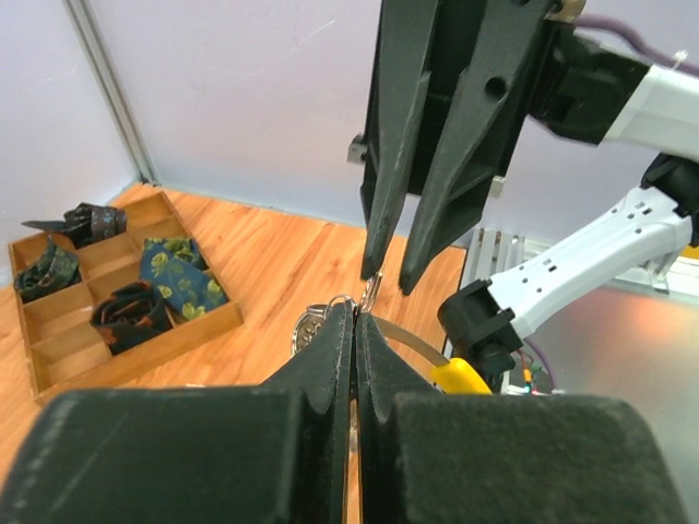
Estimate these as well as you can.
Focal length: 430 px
The spot at pixel (x=10, y=389) is farther from the camera than the spot at pixel (x=431, y=116) by 375 millimetres.
The spot at pixel (x=496, y=43) is farther from the camera than the spot at pixel (x=167, y=471) by 120 millimetres.
The spot at pixel (x=554, y=87) is farther from the camera than the spot at pixel (x=506, y=27) by 90 millimetres.
In camera coordinates, the spot at pixel (x=241, y=298) has a depth of 668 millimetres.
In the real scene, the spot at pixel (x=10, y=389) and the spot at pixel (x=496, y=43) are separated by 694 millimetres, point to point.
Going straight from the spot at pixel (x=167, y=471) to the spot at pixel (x=554, y=87) covers 269 millimetres.
